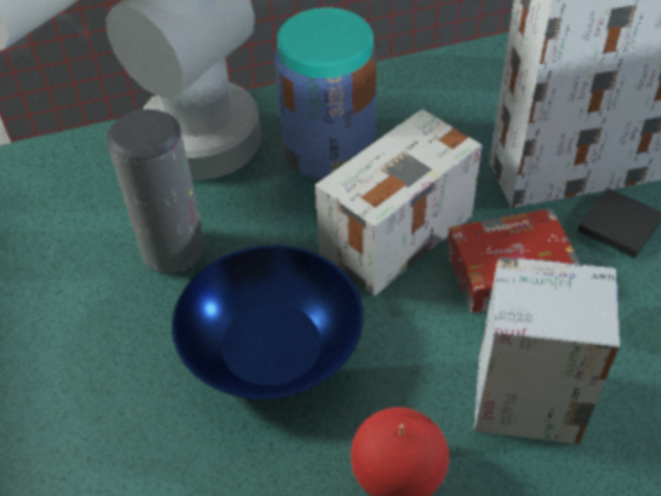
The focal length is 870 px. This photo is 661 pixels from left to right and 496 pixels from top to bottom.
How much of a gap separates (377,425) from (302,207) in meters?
0.26

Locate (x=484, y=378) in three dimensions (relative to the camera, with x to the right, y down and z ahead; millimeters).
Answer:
(100, 85, 561)

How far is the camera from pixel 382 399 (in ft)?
2.07

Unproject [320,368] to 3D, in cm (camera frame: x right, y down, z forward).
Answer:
(-0.8, 8.9, 63.8)

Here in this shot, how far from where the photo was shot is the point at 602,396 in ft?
2.06

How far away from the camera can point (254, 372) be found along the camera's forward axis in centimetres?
64.6

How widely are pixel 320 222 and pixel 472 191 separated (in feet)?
0.43

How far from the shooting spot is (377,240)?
25.48 inches

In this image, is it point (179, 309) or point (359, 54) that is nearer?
point (179, 309)

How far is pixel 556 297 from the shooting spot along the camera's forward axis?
0.54 m

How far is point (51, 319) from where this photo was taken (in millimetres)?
689

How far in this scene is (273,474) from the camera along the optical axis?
1.950ft

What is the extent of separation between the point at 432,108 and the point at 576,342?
0.38m

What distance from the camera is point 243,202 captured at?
0.77 meters

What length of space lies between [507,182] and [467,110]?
118 millimetres

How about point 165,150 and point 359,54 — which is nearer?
point 165,150
